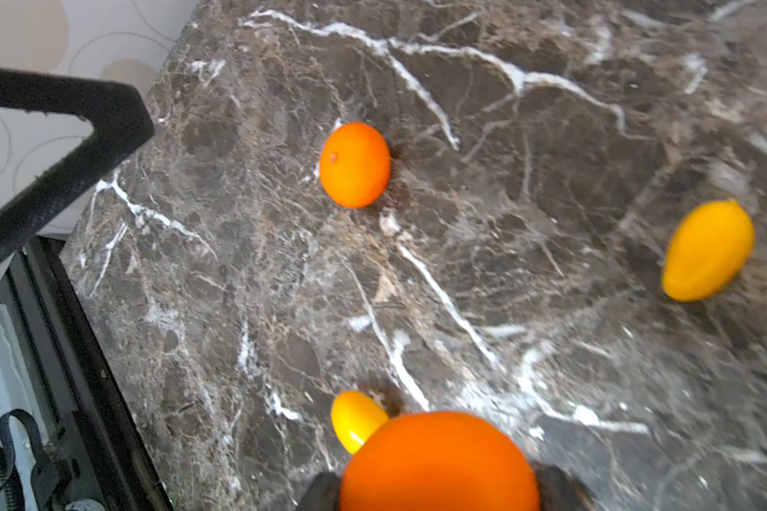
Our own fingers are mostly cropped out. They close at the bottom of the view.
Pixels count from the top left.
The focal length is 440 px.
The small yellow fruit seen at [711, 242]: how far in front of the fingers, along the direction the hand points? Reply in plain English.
Something like 8.0 centimeters.
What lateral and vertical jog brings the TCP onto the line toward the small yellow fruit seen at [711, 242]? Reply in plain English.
10.0 centimeters right and 1.7 centimeters up, roughly.
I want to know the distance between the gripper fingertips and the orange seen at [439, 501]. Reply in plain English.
It measures 1.9 centimeters.
